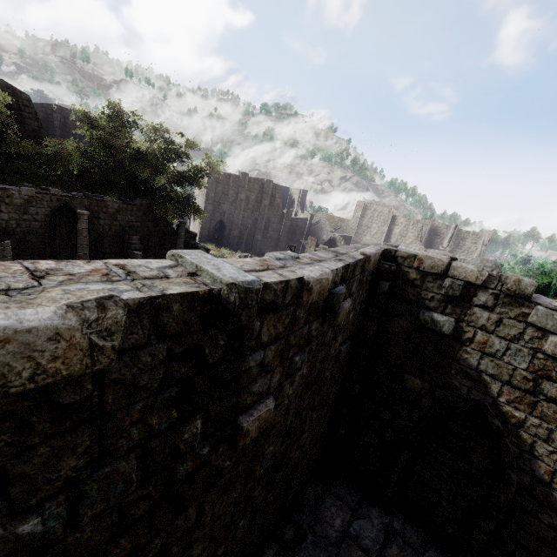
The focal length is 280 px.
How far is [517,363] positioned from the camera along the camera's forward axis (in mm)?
5617

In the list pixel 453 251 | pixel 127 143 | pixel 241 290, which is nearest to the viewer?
pixel 241 290

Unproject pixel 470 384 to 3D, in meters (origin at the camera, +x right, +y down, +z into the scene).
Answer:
(4.21, 2.32, 6.11)

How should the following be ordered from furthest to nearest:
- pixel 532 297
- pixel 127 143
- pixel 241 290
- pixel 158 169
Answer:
pixel 158 169 > pixel 127 143 > pixel 532 297 > pixel 241 290

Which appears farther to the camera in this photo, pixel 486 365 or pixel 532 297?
pixel 486 365

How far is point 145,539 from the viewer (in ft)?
7.80

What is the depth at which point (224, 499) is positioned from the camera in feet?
11.4

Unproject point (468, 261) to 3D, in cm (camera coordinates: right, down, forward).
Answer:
(414, -37, 606)

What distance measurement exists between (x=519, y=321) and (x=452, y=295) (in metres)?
1.23

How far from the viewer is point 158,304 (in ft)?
5.20

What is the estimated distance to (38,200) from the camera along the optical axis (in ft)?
53.8

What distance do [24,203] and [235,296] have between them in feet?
66.9

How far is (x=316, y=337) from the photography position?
4.18m

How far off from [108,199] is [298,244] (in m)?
36.9

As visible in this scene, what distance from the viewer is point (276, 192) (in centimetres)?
4731

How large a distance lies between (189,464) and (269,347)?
1256mm

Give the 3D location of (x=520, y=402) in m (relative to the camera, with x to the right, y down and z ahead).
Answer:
(4.94, 2.53, 5.68)

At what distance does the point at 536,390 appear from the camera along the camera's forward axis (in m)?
5.51

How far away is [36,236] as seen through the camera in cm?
1684

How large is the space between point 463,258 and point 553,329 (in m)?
42.0

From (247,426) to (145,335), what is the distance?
1946mm

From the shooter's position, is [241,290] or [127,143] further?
[127,143]

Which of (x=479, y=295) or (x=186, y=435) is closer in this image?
(x=186, y=435)
